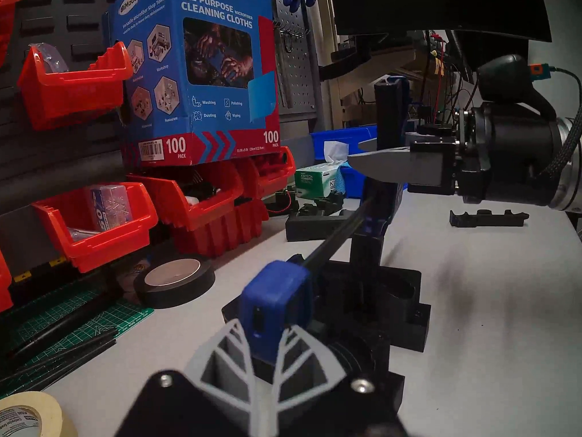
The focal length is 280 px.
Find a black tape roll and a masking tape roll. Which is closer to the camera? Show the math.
Black tape roll: at (170, 282), depth ≈ 35.4 cm
Masking tape roll: at (23, 416), depth ≈ 18.6 cm
Depths: 18.6 < 35.4
Answer: masking tape roll
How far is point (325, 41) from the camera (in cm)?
99.8
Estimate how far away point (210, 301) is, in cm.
34.1
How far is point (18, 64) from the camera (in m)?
0.295
